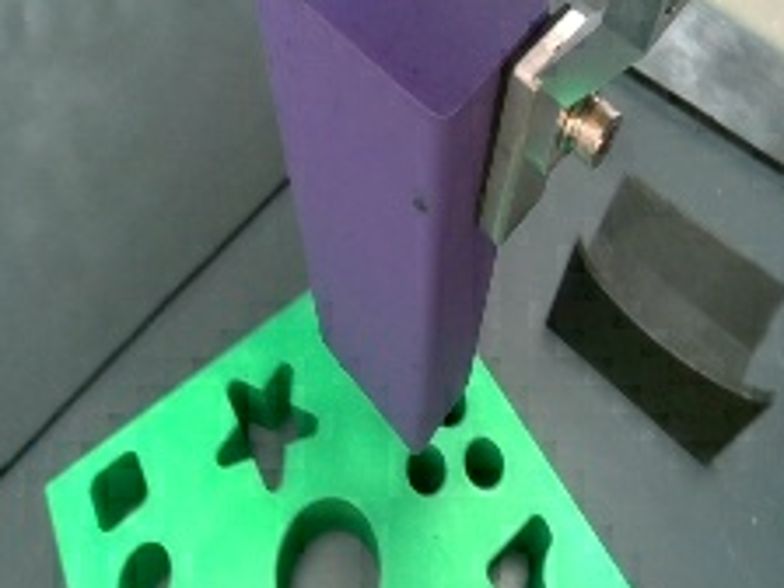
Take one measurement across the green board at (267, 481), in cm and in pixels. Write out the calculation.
True size ≈ 27.0 cm
Endpoints: (54, 481), (558, 481)
Size in pixels = 558 − 54 = 504 px
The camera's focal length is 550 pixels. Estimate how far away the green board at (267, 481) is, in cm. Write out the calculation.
Distance = focal length × true size / size in pixels = 550 × 27.0 / 504 = 29.5 cm
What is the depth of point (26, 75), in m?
0.34
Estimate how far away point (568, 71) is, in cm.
10.7
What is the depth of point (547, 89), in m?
0.11
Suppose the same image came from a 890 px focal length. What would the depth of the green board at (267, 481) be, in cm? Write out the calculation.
Distance = focal length × true size / size in pixels = 890 × 27.0 / 504 = 47.7 cm
